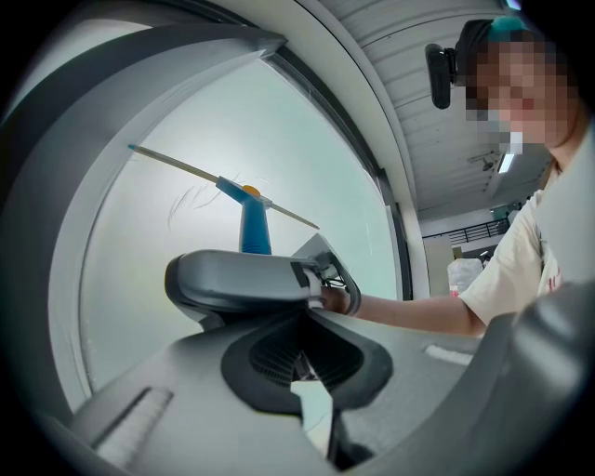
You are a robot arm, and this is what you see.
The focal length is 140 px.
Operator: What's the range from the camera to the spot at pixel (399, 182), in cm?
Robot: 167.5 centimeters.
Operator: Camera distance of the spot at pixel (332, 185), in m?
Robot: 0.458 meters.
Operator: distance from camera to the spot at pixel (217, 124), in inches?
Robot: 7.6 inches.
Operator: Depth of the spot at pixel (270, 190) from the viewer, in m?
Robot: 0.255 meters.
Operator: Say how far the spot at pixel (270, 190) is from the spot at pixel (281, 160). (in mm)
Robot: 98 millimeters.
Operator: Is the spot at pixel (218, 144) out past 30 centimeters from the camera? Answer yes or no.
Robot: No.
